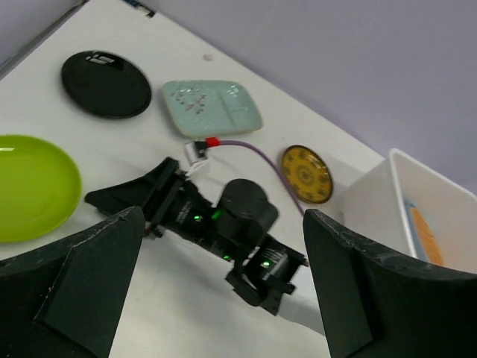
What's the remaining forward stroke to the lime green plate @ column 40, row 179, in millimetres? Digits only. 173
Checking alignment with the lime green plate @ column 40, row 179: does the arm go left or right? left
